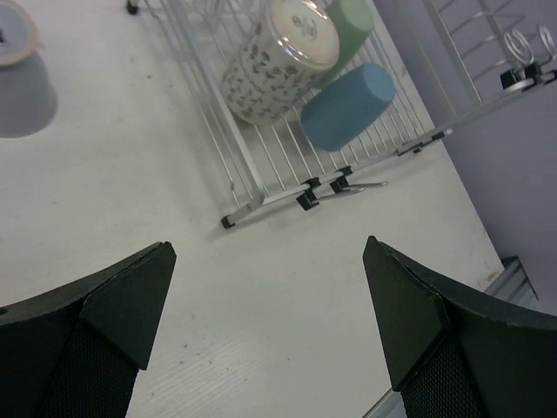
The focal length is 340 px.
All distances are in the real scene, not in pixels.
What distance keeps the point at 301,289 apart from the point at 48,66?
0.378 metres

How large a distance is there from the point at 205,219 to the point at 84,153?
142 millimetres

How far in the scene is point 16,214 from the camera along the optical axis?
304 millimetres

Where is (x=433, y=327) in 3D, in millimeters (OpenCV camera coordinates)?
(39, 30, 87)

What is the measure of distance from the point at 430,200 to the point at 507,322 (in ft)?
1.998

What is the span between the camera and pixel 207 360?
35.2 centimetres

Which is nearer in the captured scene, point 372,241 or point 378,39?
point 372,241

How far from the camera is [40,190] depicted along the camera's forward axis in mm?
319

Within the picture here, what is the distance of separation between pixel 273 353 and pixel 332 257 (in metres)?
0.152

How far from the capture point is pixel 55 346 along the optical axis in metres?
0.074

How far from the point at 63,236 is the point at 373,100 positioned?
1.139 feet

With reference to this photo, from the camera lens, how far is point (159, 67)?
0.419 meters

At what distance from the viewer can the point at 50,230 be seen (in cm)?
31.4

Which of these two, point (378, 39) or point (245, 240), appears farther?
point (378, 39)

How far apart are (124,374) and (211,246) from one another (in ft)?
0.935

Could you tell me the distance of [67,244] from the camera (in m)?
0.318

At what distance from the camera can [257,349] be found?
38.2cm

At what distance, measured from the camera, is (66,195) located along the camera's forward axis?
0.329m

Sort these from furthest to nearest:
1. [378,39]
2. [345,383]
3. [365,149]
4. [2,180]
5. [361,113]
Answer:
[378,39]
[365,149]
[345,383]
[361,113]
[2,180]

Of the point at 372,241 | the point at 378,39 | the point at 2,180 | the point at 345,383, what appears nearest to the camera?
the point at 372,241

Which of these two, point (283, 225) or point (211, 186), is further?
point (283, 225)

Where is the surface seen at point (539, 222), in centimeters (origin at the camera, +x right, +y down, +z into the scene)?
(50.4, 2.1, 66.2)

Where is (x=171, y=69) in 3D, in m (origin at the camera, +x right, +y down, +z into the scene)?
(-0.143, -0.180, 0.427)
